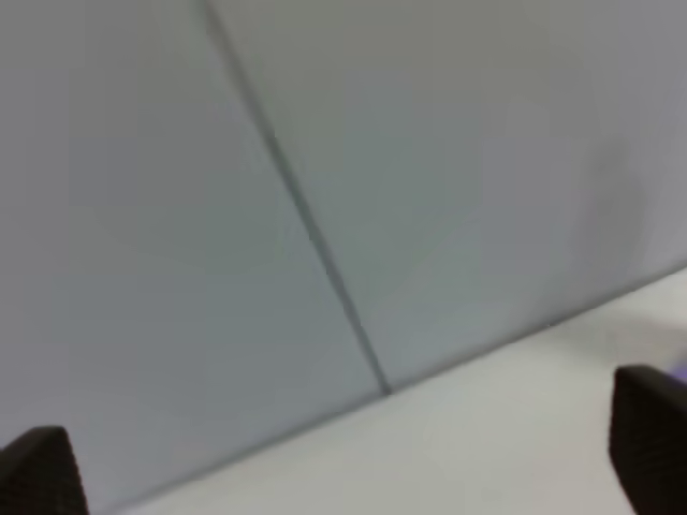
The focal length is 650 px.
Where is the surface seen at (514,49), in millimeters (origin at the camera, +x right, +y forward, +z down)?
(135, 537, -173)

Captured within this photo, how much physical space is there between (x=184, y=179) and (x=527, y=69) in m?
0.30

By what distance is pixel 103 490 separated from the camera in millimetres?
638

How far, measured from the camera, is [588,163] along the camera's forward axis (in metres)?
0.61

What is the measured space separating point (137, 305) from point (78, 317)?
47 millimetres

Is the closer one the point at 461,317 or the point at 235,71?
the point at 235,71

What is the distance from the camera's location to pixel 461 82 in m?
0.54

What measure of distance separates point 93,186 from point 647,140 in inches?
19.39

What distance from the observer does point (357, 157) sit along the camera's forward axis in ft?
1.78

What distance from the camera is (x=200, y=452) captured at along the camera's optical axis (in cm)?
64.6

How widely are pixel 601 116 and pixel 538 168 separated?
0.235 ft

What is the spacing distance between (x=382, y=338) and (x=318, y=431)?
10.8 centimetres

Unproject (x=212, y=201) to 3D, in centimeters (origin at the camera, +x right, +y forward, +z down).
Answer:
(-11.1, 52.6, -4.9)

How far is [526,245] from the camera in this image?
636 mm

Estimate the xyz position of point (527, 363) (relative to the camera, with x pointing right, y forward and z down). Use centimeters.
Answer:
(16.7, 61.1, 9.5)

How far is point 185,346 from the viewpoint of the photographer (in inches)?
23.04

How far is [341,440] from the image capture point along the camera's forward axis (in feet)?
1.96

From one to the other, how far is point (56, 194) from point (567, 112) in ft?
1.41

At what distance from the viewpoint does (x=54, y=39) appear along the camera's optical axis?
440 mm
